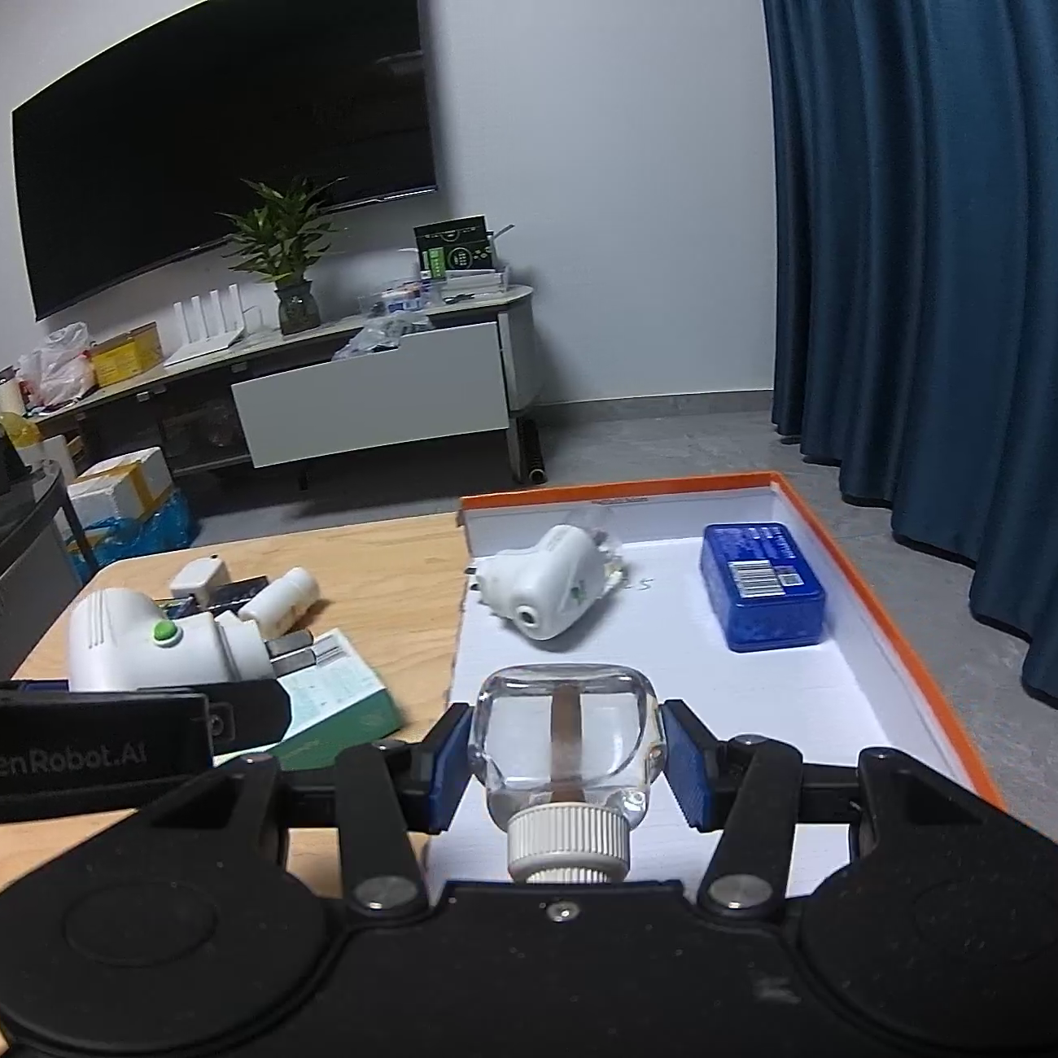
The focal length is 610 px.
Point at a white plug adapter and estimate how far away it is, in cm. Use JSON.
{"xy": [552, 587], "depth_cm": 31.9}
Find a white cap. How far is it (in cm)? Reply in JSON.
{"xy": [569, 841], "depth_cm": 9.6}
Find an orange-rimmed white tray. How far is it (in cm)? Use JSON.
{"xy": [869, 717], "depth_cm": 27.2}
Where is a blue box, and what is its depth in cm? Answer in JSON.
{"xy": [763, 587], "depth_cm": 31.5}
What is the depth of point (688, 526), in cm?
41.6
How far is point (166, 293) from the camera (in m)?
1.318
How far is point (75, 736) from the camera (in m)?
0.067
